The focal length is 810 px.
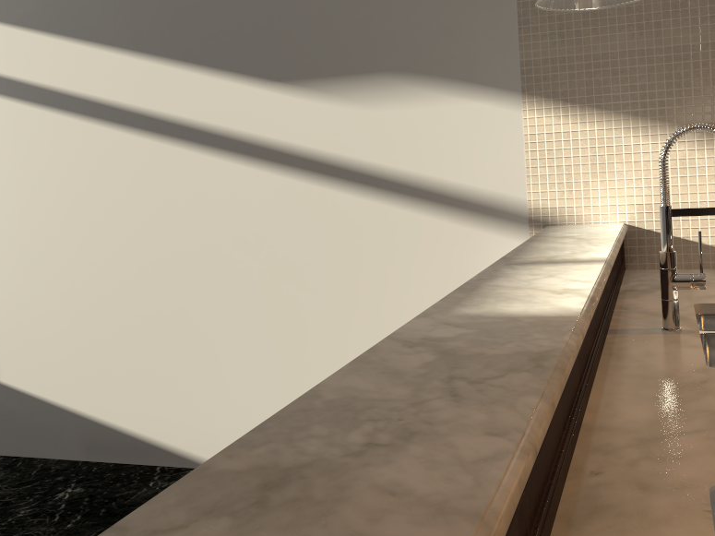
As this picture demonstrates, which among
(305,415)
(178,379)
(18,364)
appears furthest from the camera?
(18,364)

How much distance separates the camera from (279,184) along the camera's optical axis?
3648mm

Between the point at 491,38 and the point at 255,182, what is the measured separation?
1.23 m

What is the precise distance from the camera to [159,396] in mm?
4023

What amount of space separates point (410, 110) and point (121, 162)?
1.46 m

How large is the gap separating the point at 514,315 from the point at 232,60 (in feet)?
8.35

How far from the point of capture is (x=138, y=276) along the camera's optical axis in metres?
3.97

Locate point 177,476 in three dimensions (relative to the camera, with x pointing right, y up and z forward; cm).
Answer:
(-82, -95, 392)

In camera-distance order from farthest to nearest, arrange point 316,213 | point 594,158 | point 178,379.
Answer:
1. point 178,379
2. point 316,213
3. point 594,158

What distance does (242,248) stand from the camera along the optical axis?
376 centimetres

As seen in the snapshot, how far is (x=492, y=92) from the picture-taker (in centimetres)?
325

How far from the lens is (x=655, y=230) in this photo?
122 inches

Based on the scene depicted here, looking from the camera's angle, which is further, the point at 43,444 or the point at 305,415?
the point at 43,444

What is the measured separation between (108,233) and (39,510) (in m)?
1.25

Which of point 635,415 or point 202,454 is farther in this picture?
point 202,454

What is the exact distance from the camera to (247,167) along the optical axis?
369cm

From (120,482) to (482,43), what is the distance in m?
2.55

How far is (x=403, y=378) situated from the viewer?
1100 millimetres

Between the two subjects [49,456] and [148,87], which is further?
[49,456]

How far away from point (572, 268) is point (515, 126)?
1.35 m

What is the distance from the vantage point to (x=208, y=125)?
12.3 ft

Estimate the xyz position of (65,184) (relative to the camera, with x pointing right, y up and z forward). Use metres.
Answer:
(-1.43, 0.42, 4.05)

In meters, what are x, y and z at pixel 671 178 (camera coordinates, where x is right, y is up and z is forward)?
(1.21, 0.34, 3.06)
